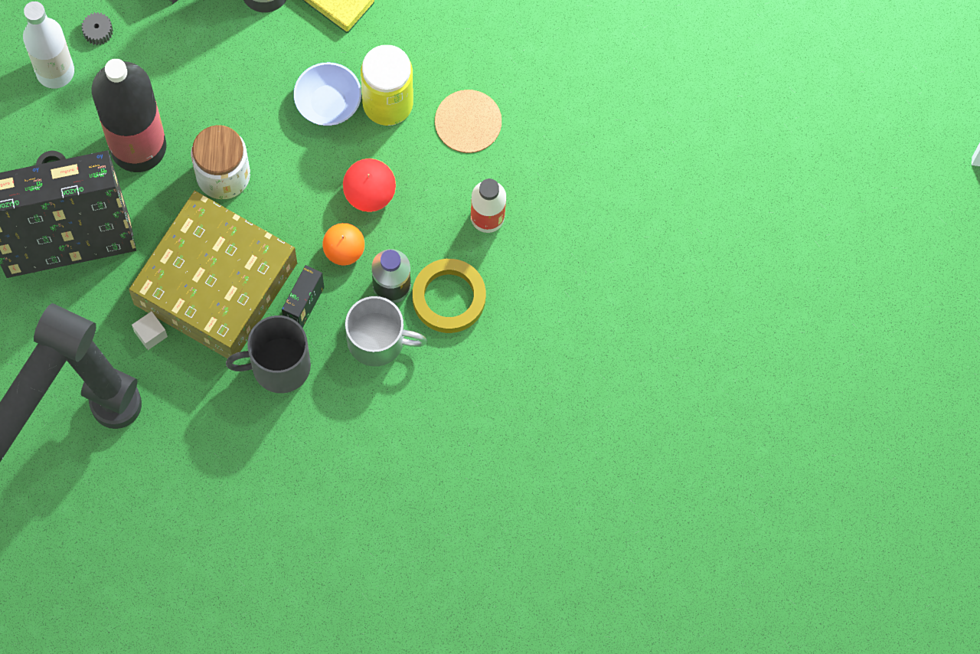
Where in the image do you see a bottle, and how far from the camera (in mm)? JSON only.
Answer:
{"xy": [47, 47], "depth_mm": 4068}

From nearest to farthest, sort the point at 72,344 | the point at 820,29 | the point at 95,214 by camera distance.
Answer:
the point at 72,344, the point at 95,214, the point at 820,29

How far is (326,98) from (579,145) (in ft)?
1.314

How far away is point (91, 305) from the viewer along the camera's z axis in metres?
4.105

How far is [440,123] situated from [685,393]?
57.1cm

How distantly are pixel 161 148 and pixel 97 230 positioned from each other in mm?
206

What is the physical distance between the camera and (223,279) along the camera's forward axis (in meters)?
4.041

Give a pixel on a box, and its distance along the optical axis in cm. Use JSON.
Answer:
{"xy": [304, 295], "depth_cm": 403.9}

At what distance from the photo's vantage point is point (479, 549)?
4006 millimetres

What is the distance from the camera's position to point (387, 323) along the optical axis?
410.2 centimetres

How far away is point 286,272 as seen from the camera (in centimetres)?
409.5

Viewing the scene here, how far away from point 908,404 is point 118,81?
127.5cm

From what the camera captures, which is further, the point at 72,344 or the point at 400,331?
the point at 400,331

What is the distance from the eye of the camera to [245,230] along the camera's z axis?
13.334ft

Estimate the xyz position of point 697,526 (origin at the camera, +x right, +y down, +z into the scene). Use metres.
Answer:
(0.309, 0.297, 4.023)

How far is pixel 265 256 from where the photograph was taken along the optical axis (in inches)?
159.55

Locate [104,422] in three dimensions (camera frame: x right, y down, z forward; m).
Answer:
(-0.574, 0.142, 4.020)

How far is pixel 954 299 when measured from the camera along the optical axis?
413.6 cm
